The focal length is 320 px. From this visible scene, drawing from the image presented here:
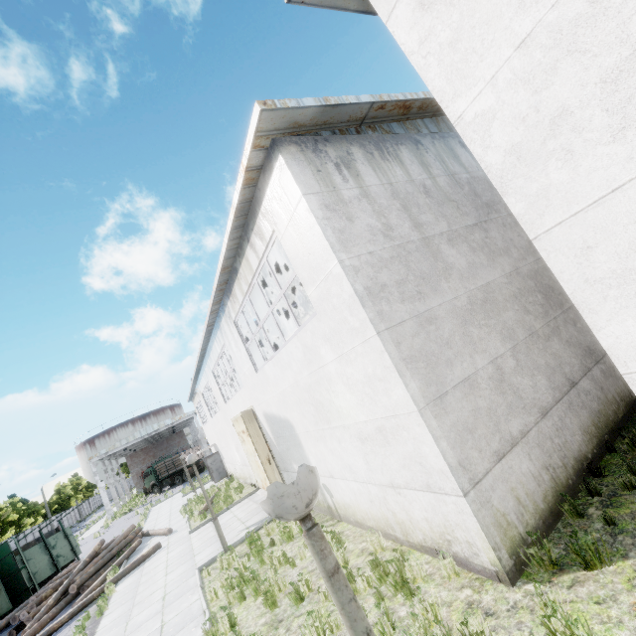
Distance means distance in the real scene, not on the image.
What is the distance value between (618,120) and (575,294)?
4.23ft

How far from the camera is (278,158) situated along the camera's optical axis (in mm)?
5844

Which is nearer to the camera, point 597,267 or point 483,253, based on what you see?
point 597,267

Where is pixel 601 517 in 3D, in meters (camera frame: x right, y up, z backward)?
(4.13, -2.90, -4.63)

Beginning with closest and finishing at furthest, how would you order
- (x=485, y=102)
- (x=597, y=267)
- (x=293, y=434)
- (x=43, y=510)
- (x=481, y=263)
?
(x=597, y=267) → (x=485, y=102) → (x=481, y=263) → (x=293, y=434) → (x=43, y=510)

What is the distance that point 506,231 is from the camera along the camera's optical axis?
306 inches

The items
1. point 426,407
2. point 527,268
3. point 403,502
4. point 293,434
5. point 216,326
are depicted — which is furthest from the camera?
point 216,326

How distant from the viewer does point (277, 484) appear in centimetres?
146

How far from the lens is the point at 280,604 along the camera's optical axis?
21.5 ft

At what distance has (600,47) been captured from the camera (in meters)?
2.18

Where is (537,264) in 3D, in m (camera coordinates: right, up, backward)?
(5.33, 1.29, -7.73)

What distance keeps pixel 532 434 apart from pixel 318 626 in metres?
4.80

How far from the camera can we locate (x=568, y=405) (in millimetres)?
6250

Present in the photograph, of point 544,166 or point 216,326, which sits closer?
point 544,166

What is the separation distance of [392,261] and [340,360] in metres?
2.12

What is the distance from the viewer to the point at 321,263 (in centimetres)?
576

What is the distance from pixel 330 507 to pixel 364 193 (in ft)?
28.0

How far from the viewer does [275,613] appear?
635 centimetres

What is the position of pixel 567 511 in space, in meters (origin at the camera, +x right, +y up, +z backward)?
(3.93, -3.04, -5.00)

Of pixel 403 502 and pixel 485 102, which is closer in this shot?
pixel 485 102

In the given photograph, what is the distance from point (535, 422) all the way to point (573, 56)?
5.50 meters

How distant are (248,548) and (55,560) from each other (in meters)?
18.8

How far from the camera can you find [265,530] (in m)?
10.3
